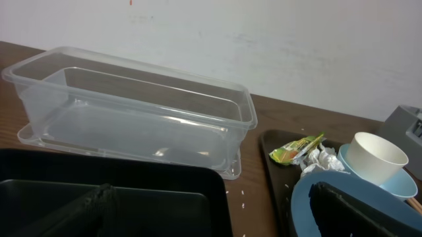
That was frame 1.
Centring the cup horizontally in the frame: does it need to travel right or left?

left

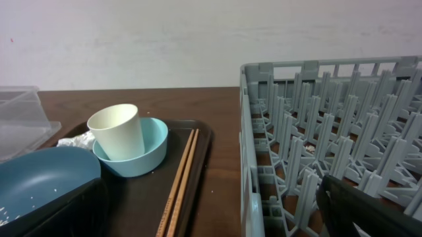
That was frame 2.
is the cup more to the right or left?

left

